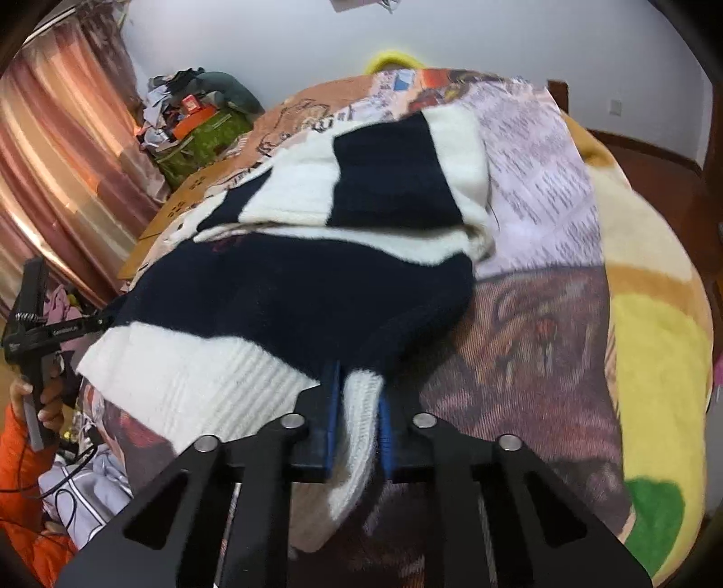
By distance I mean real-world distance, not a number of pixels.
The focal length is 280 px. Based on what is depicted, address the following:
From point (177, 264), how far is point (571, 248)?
28.7 cm

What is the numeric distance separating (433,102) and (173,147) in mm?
1680

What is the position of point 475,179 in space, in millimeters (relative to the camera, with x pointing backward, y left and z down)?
(-175, -89, -87)

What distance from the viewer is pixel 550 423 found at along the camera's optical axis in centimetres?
9.7

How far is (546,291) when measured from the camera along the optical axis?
0.145m

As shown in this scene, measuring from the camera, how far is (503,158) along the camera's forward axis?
19.7 centimetres

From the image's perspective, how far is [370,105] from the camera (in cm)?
40.8

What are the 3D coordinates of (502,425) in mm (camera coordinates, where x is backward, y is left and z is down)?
(-106, -69, 58)

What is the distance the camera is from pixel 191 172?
145.2cm

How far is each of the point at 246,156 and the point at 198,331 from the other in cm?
66.3

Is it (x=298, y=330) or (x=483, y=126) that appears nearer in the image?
(x=298, y=330)

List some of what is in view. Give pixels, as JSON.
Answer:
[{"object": "yellow-and-tan blanket", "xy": [651, 344]}]

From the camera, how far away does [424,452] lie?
0.067 meters

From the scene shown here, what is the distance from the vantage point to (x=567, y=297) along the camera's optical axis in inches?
5.35

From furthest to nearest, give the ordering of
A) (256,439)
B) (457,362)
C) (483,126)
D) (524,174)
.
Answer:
(483,126), (524,174), (457,362), (256,439)

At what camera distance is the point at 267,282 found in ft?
0.470

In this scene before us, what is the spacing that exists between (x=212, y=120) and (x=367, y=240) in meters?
1.702

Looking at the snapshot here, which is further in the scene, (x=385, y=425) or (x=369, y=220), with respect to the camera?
(x=369, y=220)
